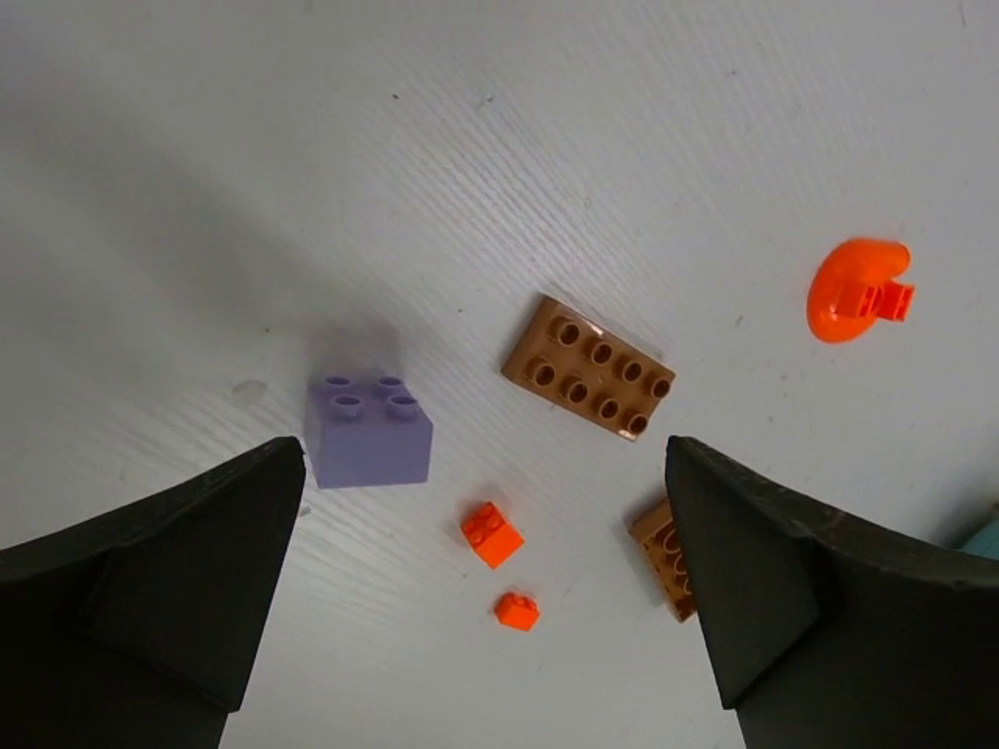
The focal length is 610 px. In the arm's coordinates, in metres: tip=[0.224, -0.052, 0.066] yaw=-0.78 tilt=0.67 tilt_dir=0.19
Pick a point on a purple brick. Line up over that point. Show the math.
Purple brick: at (369, 433)
Going straight down, the gripper lands at: (413, 376)
Gap right in the image ≈ -0.021 m
Gap up in the image ≈ -0.003 m
Image right, in the arm's axes = (cos(yaw), sin(yaw)) = (cos(-0.78), sin(-0.78)) = (0.711, -0.703)
Image up, in the arm's axes = (-sin(yaw), cos(yaw)) = (0.703, 0.711)
Move = gap right * image right + gap up * image up = -0.021 * (0.711, -0.703) + (-0.003) * (0.703, 0.711) = (-0.017, 0.013) m
Target = tip + move = (0.224, -0.052) + (-0.017, 0.013) = (0.207, -0.039) m
Length of the move = sqrt((-0.017)^2 + 0.013^2) = 0.021 m
Lined up to begin with (within 0.02 m)? 0.021 >= 0.02, so no
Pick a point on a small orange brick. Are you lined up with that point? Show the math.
Small orange brick: at (494, 539)
Going straight down, the gripper lands at: (413, 376)
Gap right in the image ≈ 0.023 m
Gap up in the image ≈ -0.062 m
Image right, in the arm's axes = (cos(yaw), sin(yaw)) = (cos(-0.78), sin(-0.78)) = (0.711, -0.703)
Image up, in the arm's axes = (-sin(yaw), cos(yaw)) = (0.703, 0.711)
Move = gap right * image right + gap up * image up = 0.023 * (0.711, -0.703) + (-0.062) * (0.703, 0.711) = (-0.027, -0.060) m
Target = tip + move = (0.224, -0.052) + (-0.027, -0.060) = (0.197, -0.112) m
Length of the move = sqrt((-0.027)^2 + (-0.060)^2) = 0.066 m
Lined up (within 0.02 m)? 0.066 >= 0.02, so no
